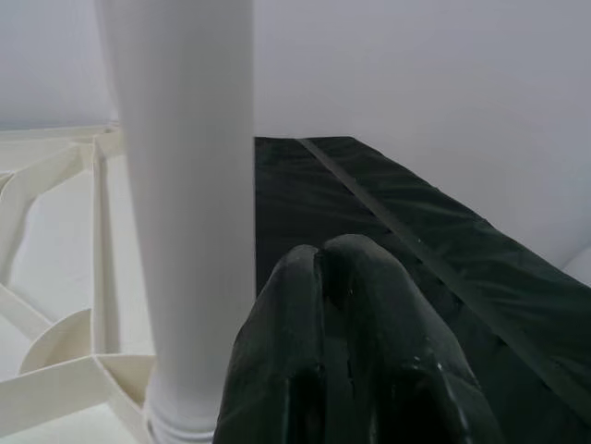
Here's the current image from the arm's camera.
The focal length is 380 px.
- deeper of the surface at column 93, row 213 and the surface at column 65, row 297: the surface at column 93, row 213
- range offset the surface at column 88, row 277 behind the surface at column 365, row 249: 0.164 metres
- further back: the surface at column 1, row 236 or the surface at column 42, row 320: the surface at column 1, row 236
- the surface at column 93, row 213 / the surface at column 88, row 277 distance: 0.104 metres
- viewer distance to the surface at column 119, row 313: 0.225 metres
